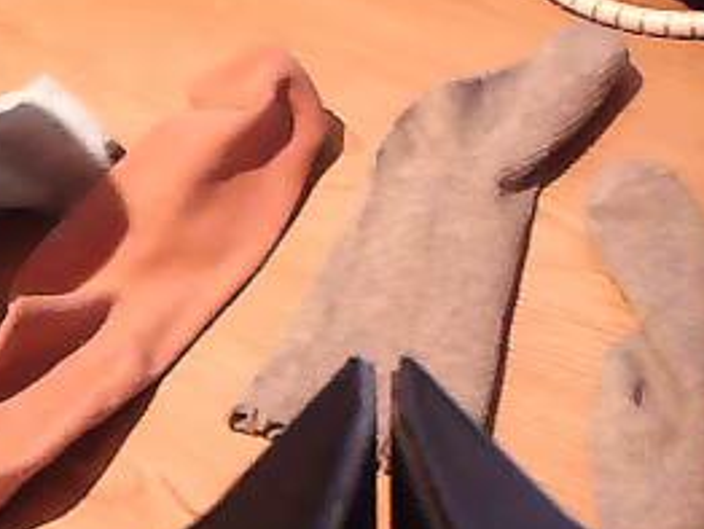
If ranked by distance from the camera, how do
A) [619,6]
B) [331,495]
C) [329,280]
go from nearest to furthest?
[331,495], [329,280], [619,6]

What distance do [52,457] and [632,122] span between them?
0.270m

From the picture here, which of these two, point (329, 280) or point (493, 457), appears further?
point (329, 280)

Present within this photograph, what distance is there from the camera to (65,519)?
1.359 feet

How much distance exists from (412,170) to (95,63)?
0.649 feet

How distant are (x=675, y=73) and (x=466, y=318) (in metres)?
0.175

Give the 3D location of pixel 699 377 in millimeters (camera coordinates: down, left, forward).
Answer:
(36, -113, 399)

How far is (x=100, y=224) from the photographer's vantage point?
480 mm

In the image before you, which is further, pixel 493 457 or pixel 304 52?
pixel 304 52

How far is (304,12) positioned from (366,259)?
190 mm

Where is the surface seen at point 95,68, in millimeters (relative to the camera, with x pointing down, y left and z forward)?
(-97, 127, 597)

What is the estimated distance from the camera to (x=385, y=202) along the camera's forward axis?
482 mm

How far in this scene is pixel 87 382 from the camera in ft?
1.434

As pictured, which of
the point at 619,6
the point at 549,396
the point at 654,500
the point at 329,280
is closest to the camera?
the point at 654,500

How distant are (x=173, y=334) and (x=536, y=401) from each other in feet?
0.453

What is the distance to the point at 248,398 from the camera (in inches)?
17.01

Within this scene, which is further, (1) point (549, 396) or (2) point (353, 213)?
(2) point (353, 213)

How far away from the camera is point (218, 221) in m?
0.485

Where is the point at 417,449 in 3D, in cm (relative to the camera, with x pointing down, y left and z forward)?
(1.6, -0.6, 10.8)

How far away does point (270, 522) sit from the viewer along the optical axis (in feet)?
0.314

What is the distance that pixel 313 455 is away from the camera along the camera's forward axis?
10.8 centimetres

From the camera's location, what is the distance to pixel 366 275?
1.518 feet

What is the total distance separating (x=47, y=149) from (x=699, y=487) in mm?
283
